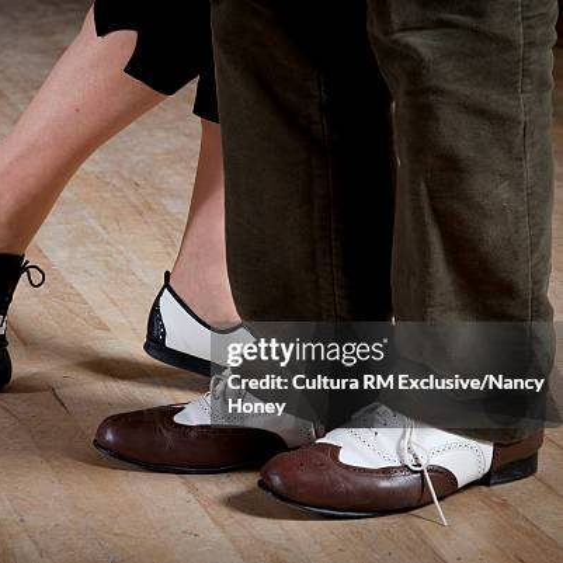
Prompt: Let me check the distance from the shoe sole at [489, 482] to the point at [459, 201]. I need it in feet.
Response: About 1ft.

Prompt: Check whether the distance from the camera to the brown and white wingtip shoe at [392, 466] exceeds 20ft.
Response: No.

Prompt: What is the distance between the camera and the white shoe lace at [419, 462] (feet)?
Response: About 7ft.

